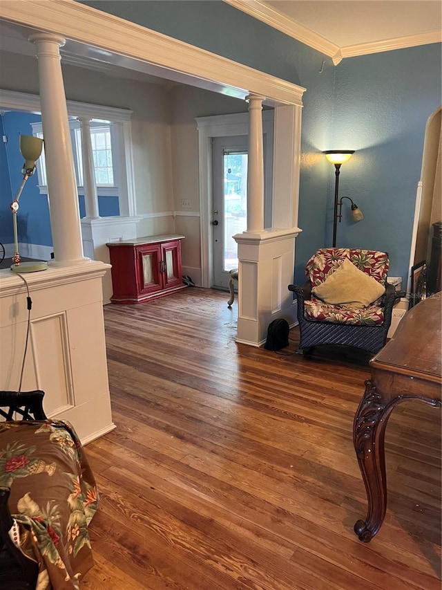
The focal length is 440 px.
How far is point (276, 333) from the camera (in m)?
3.943
